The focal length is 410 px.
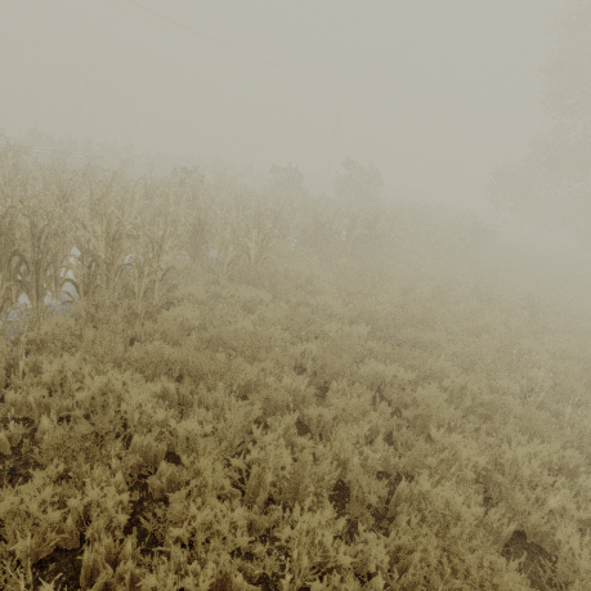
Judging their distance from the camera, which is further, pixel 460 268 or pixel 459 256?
pixel 459 256

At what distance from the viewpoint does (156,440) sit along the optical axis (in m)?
4.33

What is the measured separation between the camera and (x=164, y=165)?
27.3 metres

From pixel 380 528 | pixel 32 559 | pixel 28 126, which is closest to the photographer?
pixel 32 559

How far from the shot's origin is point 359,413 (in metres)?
5.67

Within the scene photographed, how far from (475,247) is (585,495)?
15.7 meters

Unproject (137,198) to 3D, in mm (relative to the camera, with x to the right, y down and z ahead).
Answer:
(-4306, -2613, 10751)

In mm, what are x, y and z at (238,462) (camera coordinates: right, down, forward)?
(-542, 1558, 3827)

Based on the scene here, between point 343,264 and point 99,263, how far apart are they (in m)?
6.82

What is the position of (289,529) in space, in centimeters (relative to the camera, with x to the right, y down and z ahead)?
(-6, 171, 305)

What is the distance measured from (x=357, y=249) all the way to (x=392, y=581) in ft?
38.6

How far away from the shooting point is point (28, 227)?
591cm

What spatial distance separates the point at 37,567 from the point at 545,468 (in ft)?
17.5

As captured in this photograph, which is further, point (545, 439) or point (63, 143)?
point (63, 143)

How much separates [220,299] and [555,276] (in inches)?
638

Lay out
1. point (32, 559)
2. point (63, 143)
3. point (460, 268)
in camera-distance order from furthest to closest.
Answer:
point (63, 143), point (460, 268), point (32, 559)

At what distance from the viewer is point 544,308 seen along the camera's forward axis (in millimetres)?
12608

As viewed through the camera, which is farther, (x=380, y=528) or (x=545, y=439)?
(x=545, y=439)

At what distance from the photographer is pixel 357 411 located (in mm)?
5246

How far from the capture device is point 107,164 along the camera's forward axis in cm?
2706

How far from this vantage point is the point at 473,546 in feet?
11.4
